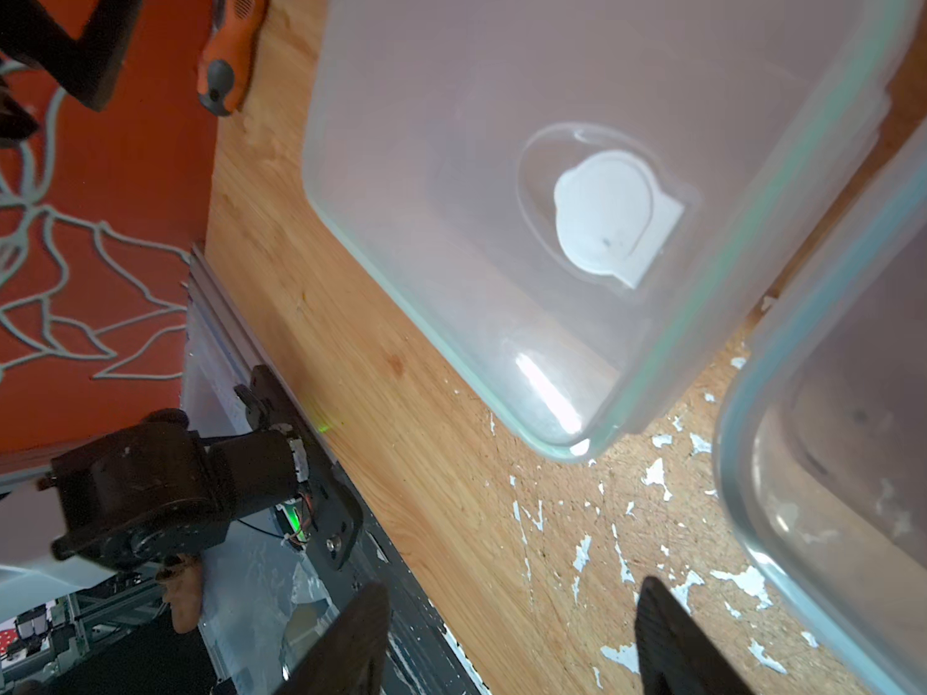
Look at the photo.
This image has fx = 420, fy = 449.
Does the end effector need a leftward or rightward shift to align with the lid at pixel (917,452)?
Right
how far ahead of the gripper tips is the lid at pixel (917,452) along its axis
1.8in
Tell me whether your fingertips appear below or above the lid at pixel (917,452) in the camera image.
Below
